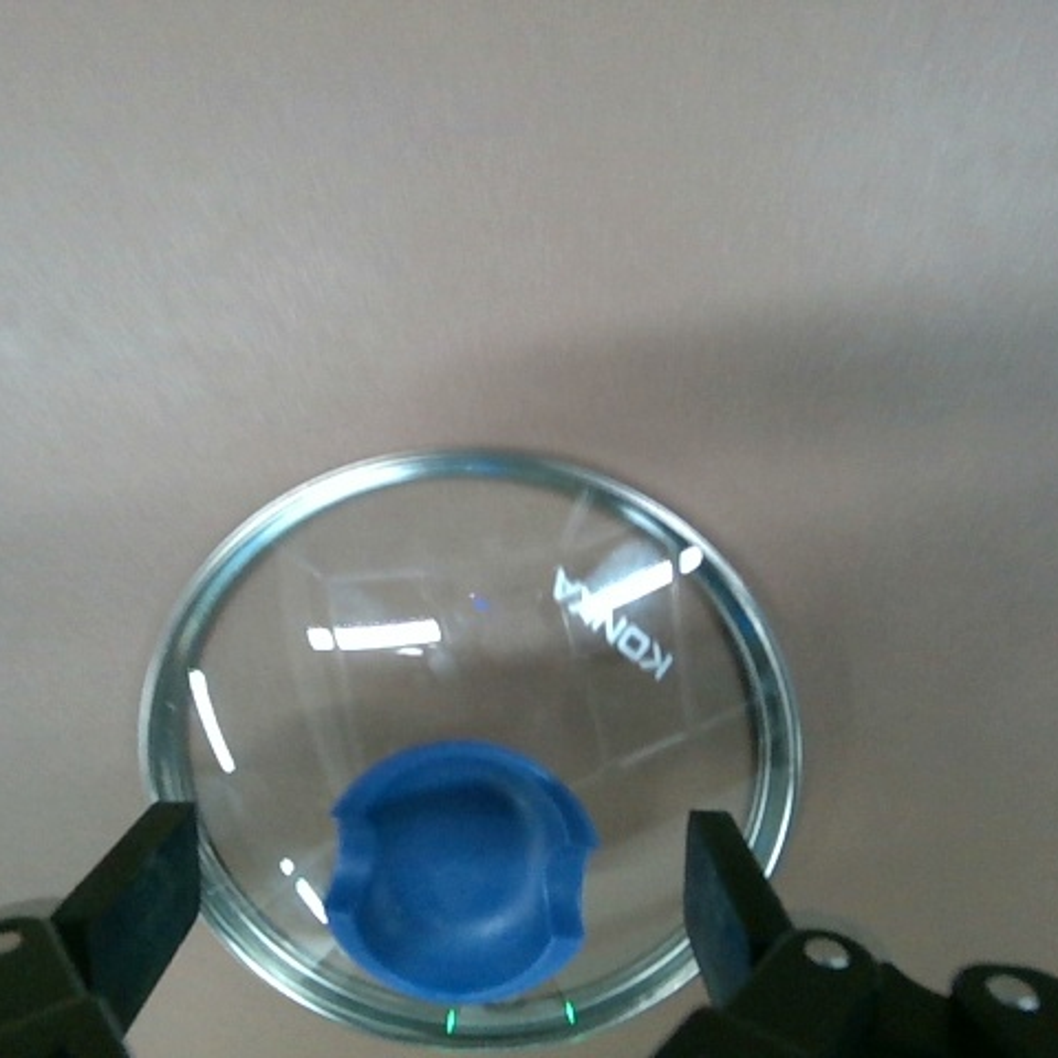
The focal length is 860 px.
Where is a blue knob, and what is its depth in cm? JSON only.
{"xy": [457, 862], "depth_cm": 17.8}
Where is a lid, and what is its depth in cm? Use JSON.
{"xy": [470, 640], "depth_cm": 22.3}
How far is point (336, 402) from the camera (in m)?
0.21
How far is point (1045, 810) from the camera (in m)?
0.23
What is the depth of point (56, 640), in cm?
22.5
